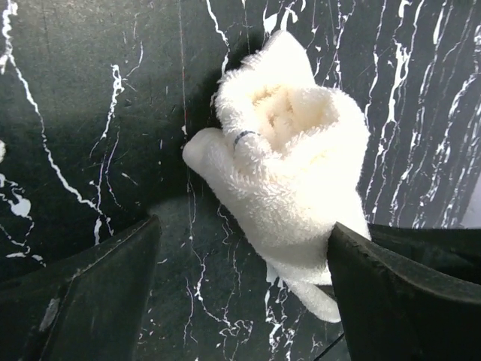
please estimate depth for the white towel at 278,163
Approx. 4.7 inches

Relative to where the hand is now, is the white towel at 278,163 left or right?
Right

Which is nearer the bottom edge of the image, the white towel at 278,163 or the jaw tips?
The jaw tips

